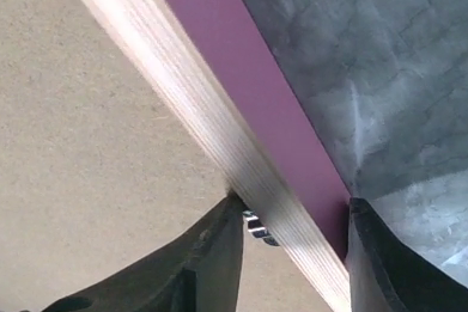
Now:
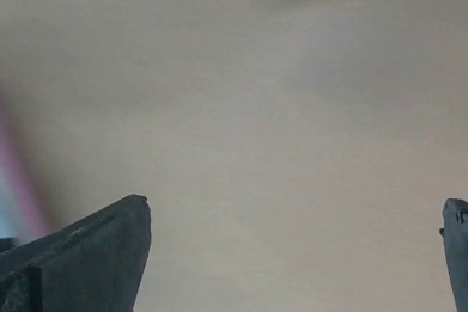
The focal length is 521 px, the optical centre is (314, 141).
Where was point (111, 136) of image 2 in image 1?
out of view
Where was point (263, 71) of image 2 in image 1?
out of view
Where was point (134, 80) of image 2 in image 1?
out of view
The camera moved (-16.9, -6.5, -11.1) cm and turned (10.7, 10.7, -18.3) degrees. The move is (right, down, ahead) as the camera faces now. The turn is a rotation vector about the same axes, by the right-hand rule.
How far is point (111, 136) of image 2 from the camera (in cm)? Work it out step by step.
In image 1: out of view, so can't triangulate
Depth by eye: about 27.3 cm
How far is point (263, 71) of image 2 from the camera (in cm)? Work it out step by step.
In image 1: out of view, so can't triangulate
Depth by eye: about 22.1 cm
